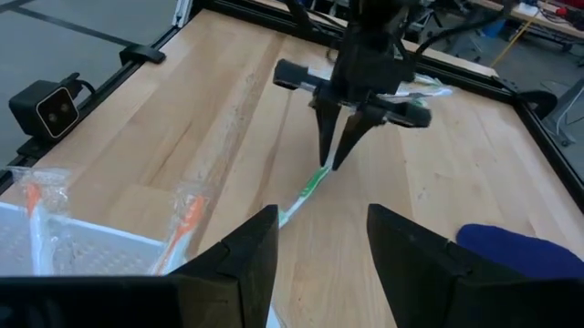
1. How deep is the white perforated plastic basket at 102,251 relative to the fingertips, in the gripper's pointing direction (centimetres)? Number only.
6.6
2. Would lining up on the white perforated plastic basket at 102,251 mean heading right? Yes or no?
No.
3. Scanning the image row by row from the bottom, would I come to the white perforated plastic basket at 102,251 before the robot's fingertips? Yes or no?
Yes.
